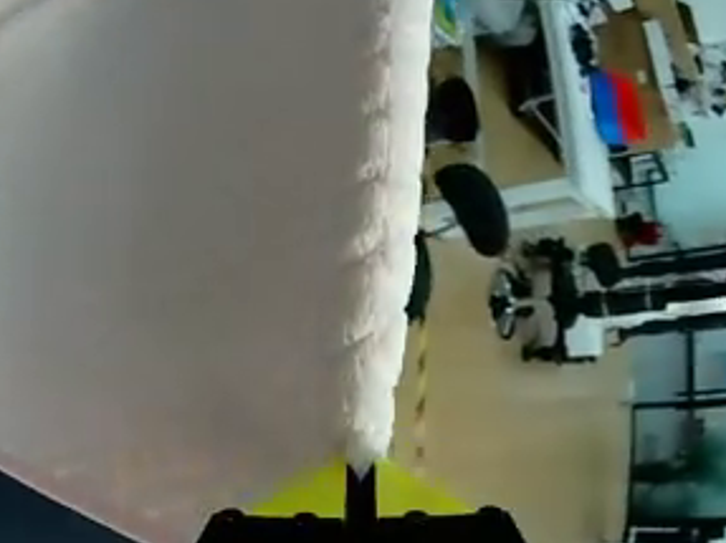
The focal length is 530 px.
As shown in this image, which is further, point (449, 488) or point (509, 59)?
point (509, 59)

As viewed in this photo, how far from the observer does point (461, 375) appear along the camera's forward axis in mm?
2076

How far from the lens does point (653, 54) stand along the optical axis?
215.9cm

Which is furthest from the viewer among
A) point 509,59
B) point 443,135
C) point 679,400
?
point 679,400

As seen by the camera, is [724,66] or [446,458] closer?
[446,458]

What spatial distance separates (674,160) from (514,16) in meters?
2.164

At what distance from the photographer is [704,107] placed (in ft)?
10.423

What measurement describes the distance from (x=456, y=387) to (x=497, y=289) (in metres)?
0.556

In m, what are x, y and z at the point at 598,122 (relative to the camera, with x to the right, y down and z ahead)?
(0.792, -0.507, 1.628)

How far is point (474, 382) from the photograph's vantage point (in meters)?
2.143

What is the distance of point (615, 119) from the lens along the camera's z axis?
1.608m

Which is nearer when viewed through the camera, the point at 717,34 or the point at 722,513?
the point at 717,34

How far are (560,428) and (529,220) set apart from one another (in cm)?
151.9

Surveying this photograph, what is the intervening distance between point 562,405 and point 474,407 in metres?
1.001

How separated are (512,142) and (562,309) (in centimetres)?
91.1

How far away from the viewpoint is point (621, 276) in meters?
2.401

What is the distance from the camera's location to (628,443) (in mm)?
3798

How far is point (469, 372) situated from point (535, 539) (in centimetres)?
114.8

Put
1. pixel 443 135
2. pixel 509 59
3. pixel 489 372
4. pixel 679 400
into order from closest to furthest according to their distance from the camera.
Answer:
1. pixel 443 135
2. pixel 489 372
3. pixel 509 59
4. pixel 679 400

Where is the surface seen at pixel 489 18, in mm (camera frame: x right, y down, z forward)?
(597, -1204, 2284)

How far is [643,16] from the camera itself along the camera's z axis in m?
2.190

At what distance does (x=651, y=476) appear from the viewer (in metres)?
3.594

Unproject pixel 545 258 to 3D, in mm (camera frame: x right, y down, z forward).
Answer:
(953, -69, 2682)
